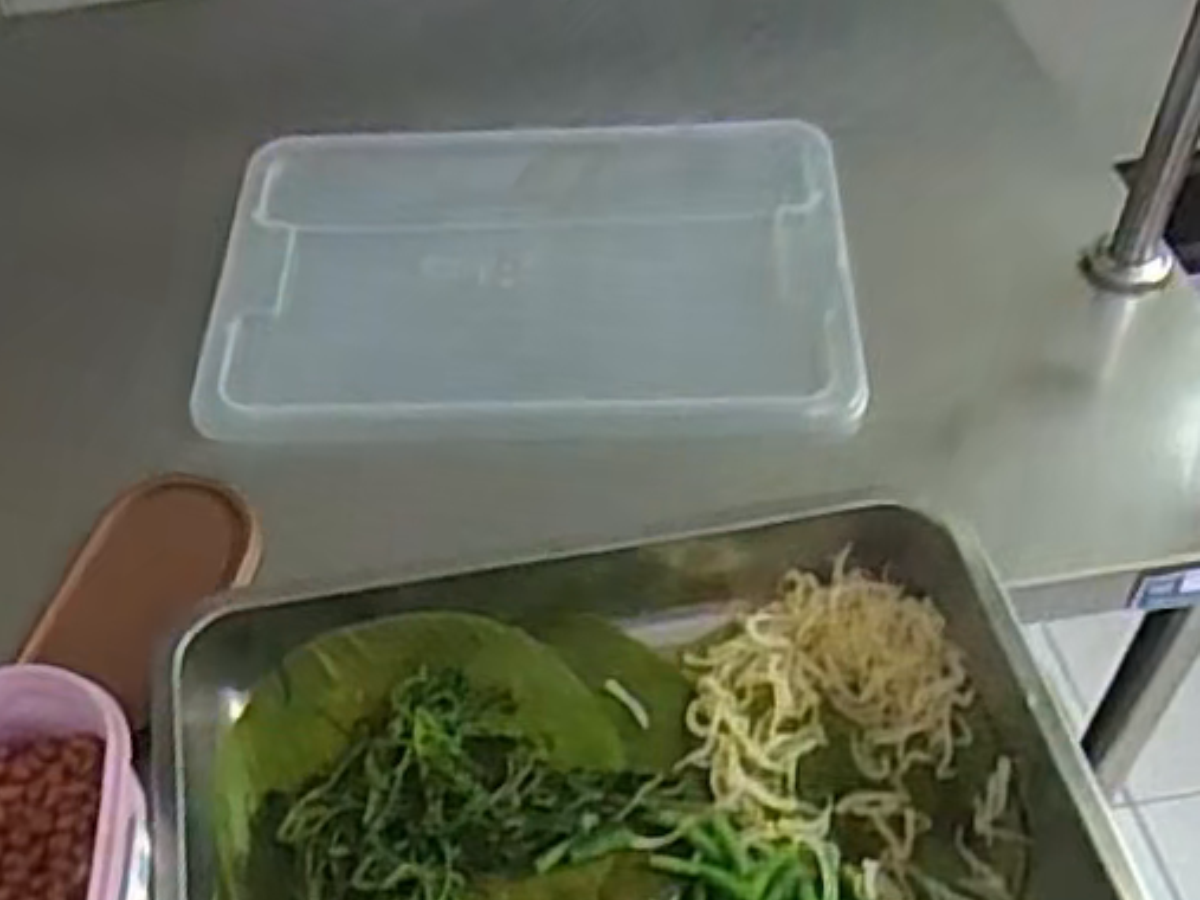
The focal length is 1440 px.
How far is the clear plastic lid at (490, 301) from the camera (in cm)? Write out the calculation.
Edge pixels: (212, 296), (856, 283)
Physical size ~ 40.0 cm
Size in pixels = sqrt((856 - 212)**2 + (296 - 283)**2) = 644 px
Distance from the camera = focal length * physical size / size in pixels = 1440 * 40.0 / 644 = 89.4 cm
